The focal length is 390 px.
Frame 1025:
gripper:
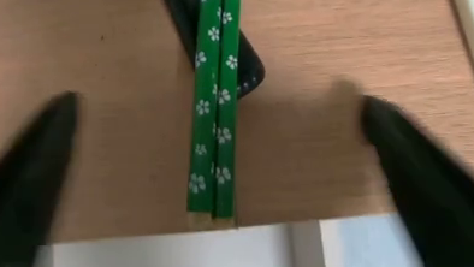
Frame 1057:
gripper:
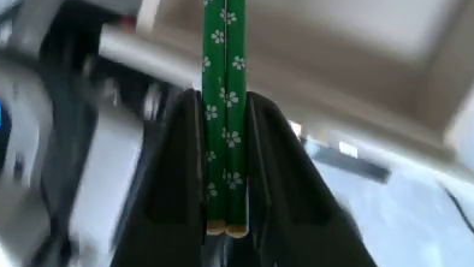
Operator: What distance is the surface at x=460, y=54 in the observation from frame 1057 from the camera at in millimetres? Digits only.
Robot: 463
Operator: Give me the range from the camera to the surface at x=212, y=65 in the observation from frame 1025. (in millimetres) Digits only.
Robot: 139
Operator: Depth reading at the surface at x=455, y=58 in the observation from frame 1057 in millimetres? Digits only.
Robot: 470
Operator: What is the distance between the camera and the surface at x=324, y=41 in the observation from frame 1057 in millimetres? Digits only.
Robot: 536
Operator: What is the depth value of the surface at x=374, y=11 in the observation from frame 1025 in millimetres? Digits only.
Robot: 159
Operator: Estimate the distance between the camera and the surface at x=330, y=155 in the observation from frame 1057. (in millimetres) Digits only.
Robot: 896
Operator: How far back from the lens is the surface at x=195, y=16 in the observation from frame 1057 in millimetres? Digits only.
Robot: 530
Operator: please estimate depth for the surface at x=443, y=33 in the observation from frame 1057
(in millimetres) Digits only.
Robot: 513
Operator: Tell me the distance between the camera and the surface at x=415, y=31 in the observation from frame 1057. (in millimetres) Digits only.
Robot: 518
